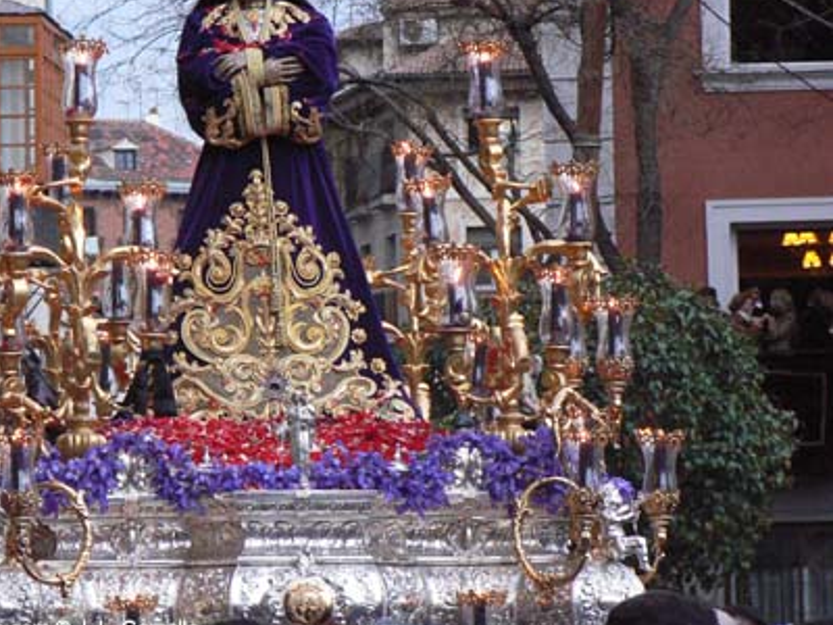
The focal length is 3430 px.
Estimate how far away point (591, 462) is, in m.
13.930
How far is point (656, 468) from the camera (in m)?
14.117
